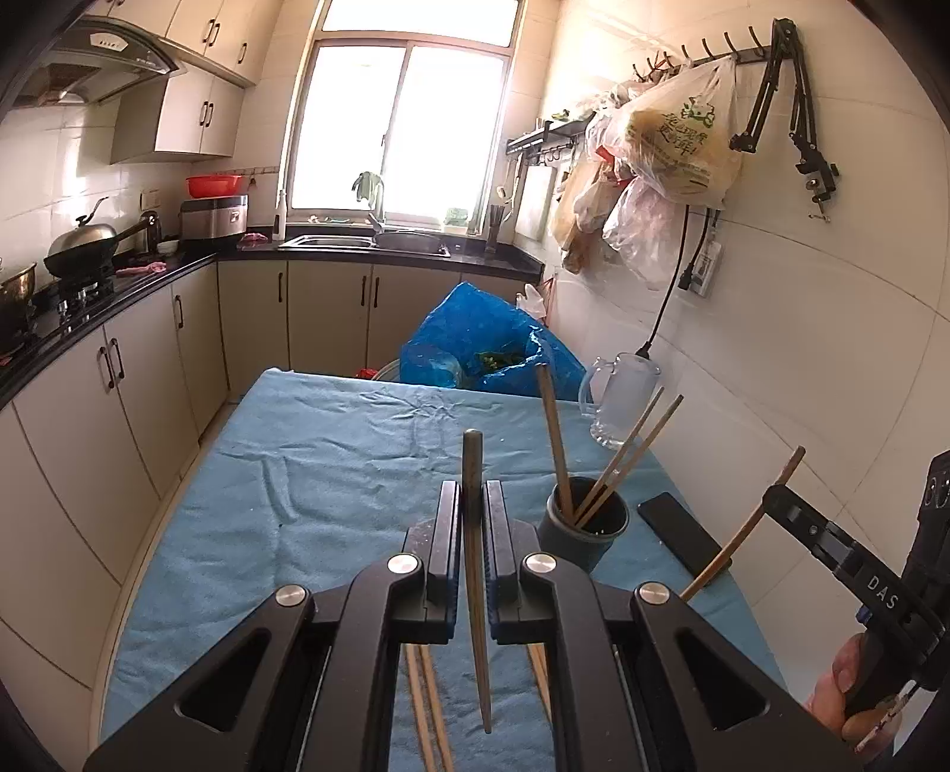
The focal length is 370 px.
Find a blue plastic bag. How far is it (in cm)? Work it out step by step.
Location: (481, 351)
Endpoints: (415, 330), (566, 347)
Size in the image = sqrt((566 - 415)^2 + (347 - 330)^2) = 152 px
Physical size: about 37.6 cm
Distance = focal length * physical size / size in the image = 370 * 37.6 / 152 = 91.5 cm
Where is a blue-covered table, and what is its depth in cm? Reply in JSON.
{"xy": [333, 475], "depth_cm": 42.2}
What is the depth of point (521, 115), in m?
1.548
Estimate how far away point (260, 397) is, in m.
0.521
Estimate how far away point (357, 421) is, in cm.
52.7
